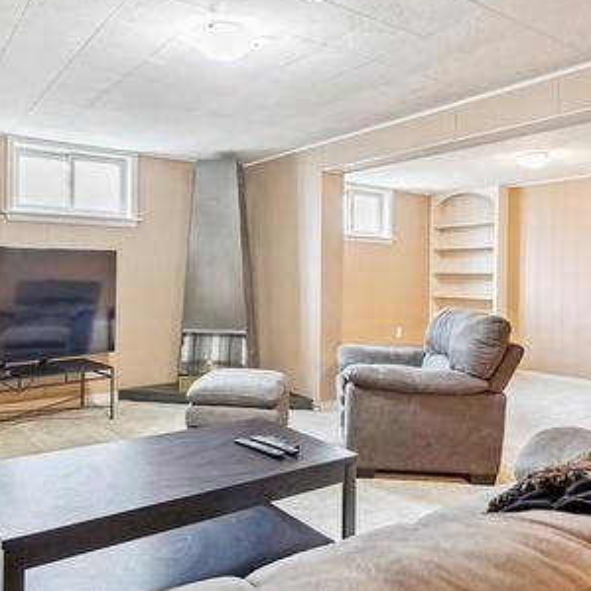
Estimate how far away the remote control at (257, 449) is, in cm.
209.2
